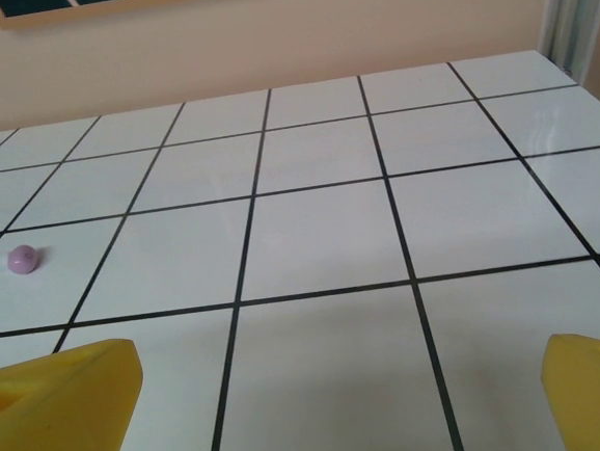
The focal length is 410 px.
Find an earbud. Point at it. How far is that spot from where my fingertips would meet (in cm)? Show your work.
Where the fingertips would meet: at (340, 359), depth: about 9.3 cm
Earbud: at (22, 258), depth: about 27.1 cm
Forward = object depth - fingertip depth = 27.1 - 9.3 = 17.8 cm
Right of the fingertips: about -20.9 cm
Down from the fingertips: about -0.1 cm
Straight-line distance = sqrt(forward^2 + right^2 + down^2) = sqrt(17.8^2 + (-20.9)^2 + (-0.1)^2) = 27.5 cm
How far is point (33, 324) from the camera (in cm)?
24.0
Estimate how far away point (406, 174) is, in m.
0.304
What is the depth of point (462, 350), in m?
0.191
